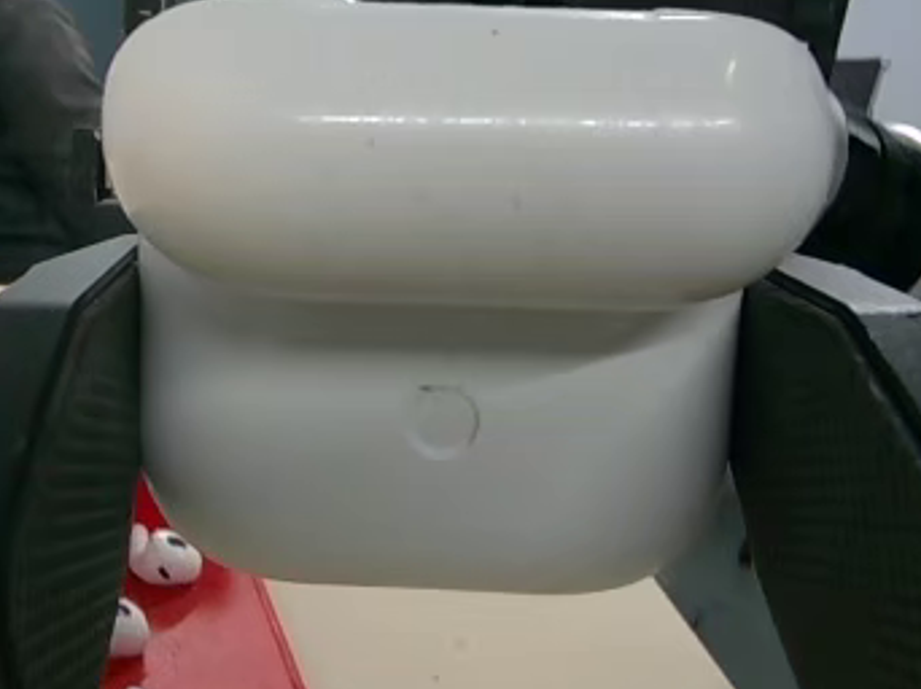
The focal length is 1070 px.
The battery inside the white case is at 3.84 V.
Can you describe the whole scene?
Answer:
A large, glossy white case with rounded edges and a round button fills most of the view, held between two dark gripper jaws. Below it are a red surface with a couple of white earbuds at the lower left and a plain beige surface beside it. The background has dark and grey shapes that are hard to make out.
What's the distance from my viewpoint to the white case at (461,337)?
Answer:
Close to 8.5 cm.
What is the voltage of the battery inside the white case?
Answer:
The battery inside the white case is at 3.84 V.
Can you estimate how wide the white case at (461,337) actually is?
Answer:
The white case at (461,337): about 5.0 cm.
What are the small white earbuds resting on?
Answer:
The earbuds are resting on a shiny red surface.
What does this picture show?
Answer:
A gripper with two dark jaws is holding a glossy white earbud case above a table area with a red surface and white earbuds.
